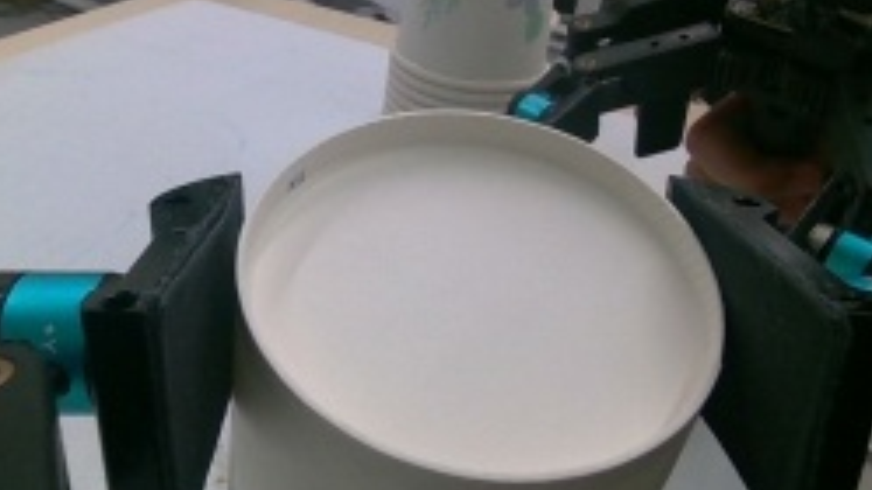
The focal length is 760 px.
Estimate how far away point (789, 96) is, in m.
0.237
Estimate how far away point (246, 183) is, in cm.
41.2
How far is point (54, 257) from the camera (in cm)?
34.0
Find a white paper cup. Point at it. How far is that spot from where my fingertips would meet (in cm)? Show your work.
Where the fingertips would meet: at (450, 273), depth ≈ 11.4 cm
White paper cup: at (481, 358), depth ≈ 7.9 cm
Ahead = object depth − fingertip depth = 7.9 − 11.4 = -3.5 cm
Right of the fingertips ≈ 0.0 cm
Down from the fingertips ≈ 0.7 cm
Distance = √(ahead² + right² + down²) = √((-3.5)² + 0.0² + 0.7²) = 3.6 cm
